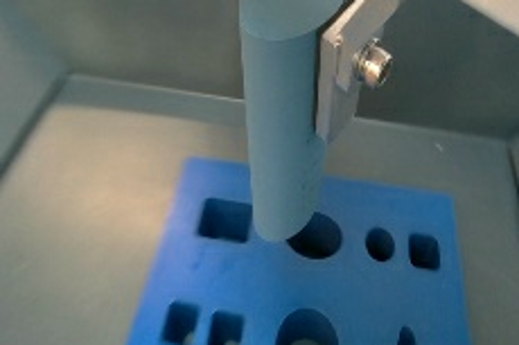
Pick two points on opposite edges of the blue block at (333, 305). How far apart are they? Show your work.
True size ≈ 22.8 cm
Edges: (141, 305), (463, 305)
Size in pixels = 463 - 141 = 322 px
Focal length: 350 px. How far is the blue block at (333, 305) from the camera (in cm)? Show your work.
Distance from the camera = focal length · true size / size in pixels = 350 · 22.8 / 322 = 24.8 cm
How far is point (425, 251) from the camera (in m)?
0.282
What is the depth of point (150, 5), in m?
0.373
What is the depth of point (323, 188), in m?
0.296
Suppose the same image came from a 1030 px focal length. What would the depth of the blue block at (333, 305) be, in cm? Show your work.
Distance from the camera = focal length · true size / size in pixels = 1030 · 22.8 / 322 = 72.9 cm
